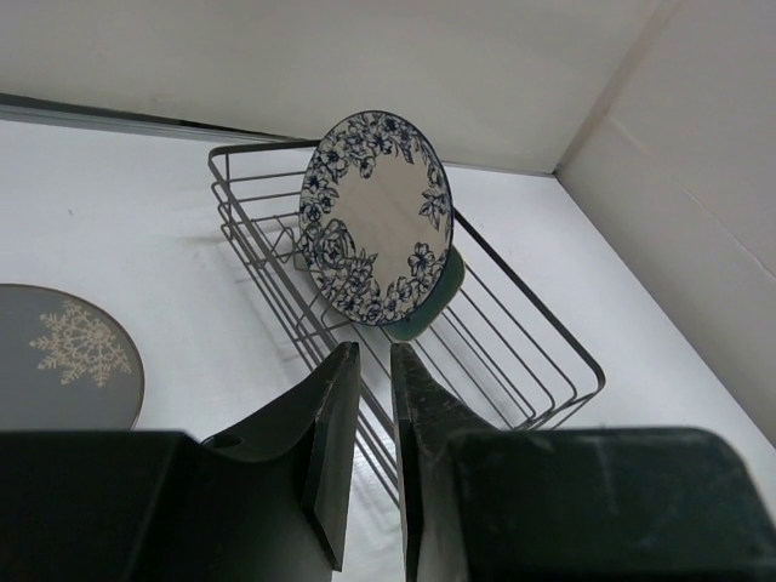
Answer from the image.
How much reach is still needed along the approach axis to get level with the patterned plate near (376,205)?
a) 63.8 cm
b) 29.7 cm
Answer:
b) 29.7 cm
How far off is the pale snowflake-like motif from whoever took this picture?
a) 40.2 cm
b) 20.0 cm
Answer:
a) 40.2 cm
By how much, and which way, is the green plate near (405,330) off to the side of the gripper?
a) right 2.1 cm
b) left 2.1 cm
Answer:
a) right 2.1 cm
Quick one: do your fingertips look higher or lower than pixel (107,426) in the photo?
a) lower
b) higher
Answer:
b) higher
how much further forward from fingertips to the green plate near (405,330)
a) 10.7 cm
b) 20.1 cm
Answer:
b) 20.1 cm
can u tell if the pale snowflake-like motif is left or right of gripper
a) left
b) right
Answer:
a) left
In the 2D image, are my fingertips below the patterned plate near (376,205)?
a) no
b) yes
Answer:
b) yes
